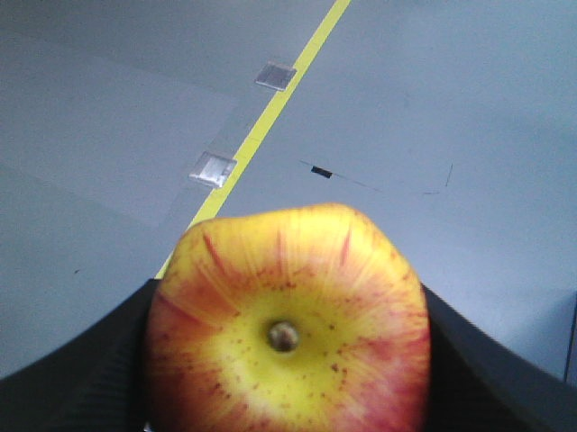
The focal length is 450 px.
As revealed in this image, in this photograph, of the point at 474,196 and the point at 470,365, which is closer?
the point at 470,365

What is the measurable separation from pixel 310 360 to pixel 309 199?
1207 mm

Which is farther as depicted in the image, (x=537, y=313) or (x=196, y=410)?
(x=537, y=313)

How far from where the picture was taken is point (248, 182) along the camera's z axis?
1.356 m

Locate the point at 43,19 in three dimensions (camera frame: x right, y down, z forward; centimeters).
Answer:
(-102.3, -76.7, 187.5)

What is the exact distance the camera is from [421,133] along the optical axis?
1407 mm

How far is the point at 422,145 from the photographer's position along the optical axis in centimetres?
138.4

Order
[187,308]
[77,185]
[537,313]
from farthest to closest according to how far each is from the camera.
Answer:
[77,185] > [537,313] > [187,308]

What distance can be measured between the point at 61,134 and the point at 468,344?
165.1 centimetres

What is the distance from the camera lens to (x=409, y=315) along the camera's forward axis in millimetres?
94

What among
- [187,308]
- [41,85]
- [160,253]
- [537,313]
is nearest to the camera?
[187,308]

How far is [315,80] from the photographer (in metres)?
1.570

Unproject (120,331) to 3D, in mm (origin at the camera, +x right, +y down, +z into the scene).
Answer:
(-34, 26, 89)

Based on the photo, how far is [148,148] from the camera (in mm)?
1454

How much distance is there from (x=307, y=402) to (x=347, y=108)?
4.774 feet

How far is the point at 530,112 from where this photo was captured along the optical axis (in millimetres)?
1423

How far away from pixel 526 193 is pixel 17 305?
1.428m

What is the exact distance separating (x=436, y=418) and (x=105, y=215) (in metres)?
1.360

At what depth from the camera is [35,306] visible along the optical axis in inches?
46.77

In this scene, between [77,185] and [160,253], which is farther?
[77,185]

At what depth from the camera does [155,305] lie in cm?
9.8

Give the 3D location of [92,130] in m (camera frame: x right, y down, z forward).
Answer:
(-0.662, -0.244, 1.514)

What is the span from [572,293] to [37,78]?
186.6cm
